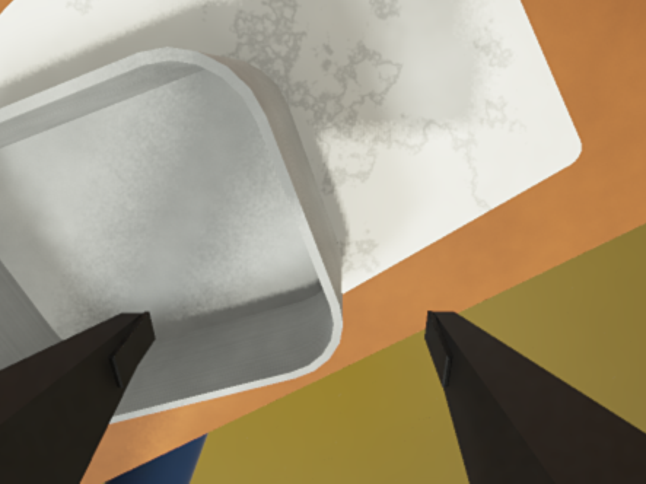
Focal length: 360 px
Please estimate the fingertips' distance from the bin at (x=113, y=232). In millimetres, please.

About 206 mm

To grab point (x=521, y=54), do I steer left or right?

Right

how much to nudge the hand left or right for point (x=616, y=184)
In millimetres, please.

Right by 209 mm

Point (x=368, y=331) is on the left or the right of the end effector?

Right

